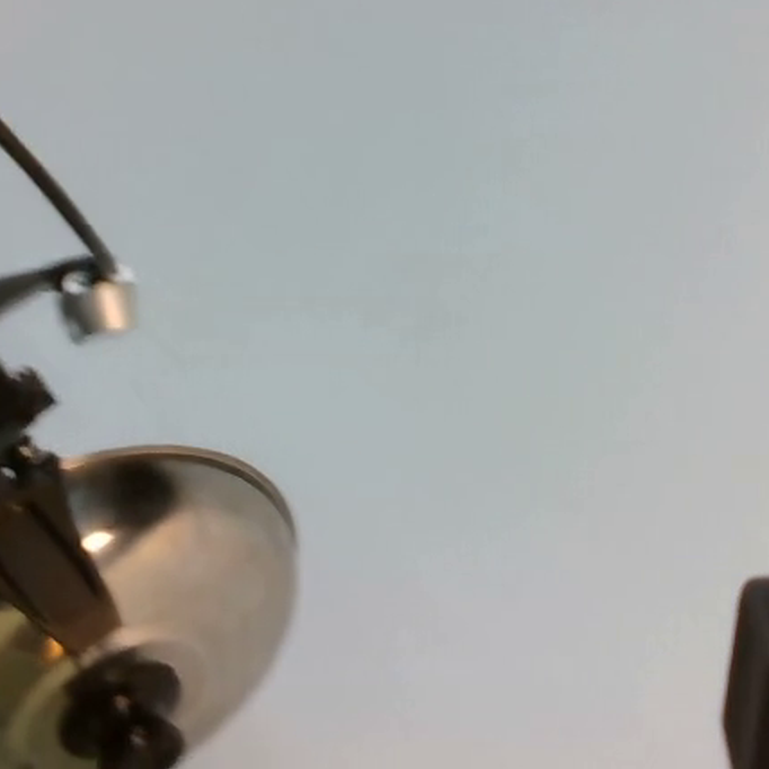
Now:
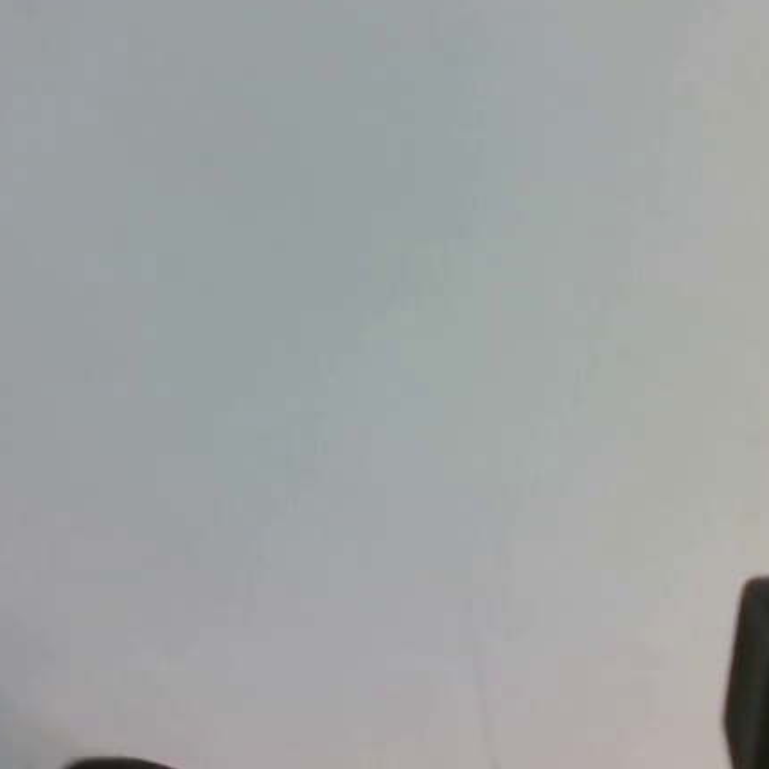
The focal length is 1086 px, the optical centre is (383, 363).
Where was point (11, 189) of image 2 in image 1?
[394, 506]
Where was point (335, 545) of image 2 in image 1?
out of view
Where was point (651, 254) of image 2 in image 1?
out of view
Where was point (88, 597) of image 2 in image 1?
out of view
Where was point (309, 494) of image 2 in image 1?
out of view
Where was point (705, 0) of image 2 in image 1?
out of view
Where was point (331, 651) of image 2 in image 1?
out of view
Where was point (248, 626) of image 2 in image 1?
out of view
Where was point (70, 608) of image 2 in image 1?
out of view
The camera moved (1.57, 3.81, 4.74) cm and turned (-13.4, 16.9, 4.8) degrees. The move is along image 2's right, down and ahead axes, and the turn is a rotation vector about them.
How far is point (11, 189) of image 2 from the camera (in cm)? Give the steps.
Match in image 1: (394, 506)
Lens distortion: small
Corrected for the turn = (394, 506) rotated by (13.4, -16.9, -4.8) degrees = (66, 262)
Disparity in y = 262 - 189 = 73 px
Pixels from centre = 262 - 363 = -101 px
Depth = (focal length · move down - pixels from centre · move ahead) / disparity = (1086 · 3.81 - (-101) · 4.74) / 73 = (4137.66 - (-478.74)) / 73 = 4616.4 / 73 = 63.2 cm
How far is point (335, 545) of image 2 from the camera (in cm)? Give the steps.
Match in image 1: out of view, so can't triangulate
Depth ≈ 61.2 cm
